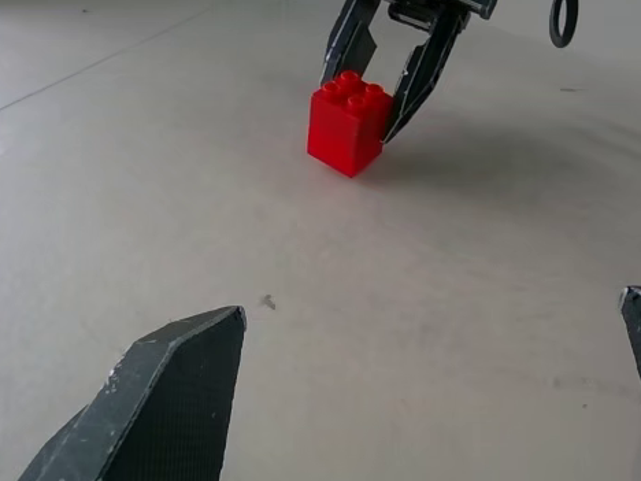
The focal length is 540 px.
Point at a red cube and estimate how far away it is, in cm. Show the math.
Position in the image: (349, 107)
Opposite edges: (336, 169), (357, 75)
Span in the image = sqrt((357 - 336)**2 + (169 - 75)**2) = 96 px
True span ~ 4.9 cm
Distance from the camera = focal length * true span / span in the image = 540 * 4.9 / 96 = 27.6 cm
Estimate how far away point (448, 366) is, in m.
0.217
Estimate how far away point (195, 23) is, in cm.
39.9
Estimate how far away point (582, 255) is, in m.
0.273
